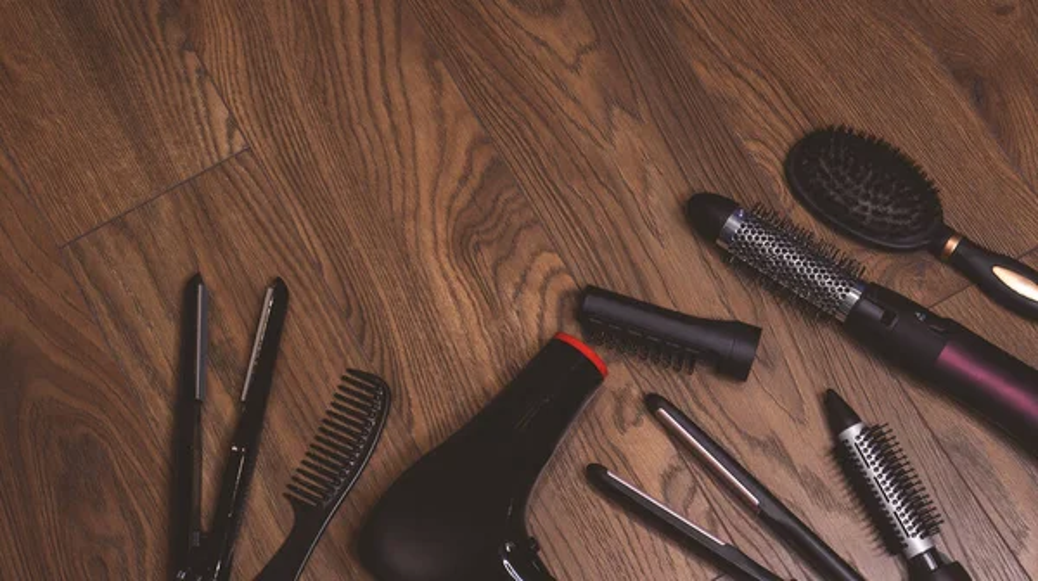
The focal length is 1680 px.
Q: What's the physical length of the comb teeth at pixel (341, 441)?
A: 0.103 metres
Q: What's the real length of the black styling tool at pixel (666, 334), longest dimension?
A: 0.126 metres
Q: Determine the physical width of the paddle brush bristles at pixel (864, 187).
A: 0.071 metres
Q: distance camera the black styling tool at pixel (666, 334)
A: 1.158 metres
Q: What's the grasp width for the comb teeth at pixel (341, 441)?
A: 0.040 metres
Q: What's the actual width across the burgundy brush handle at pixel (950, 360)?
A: 0.046 metres
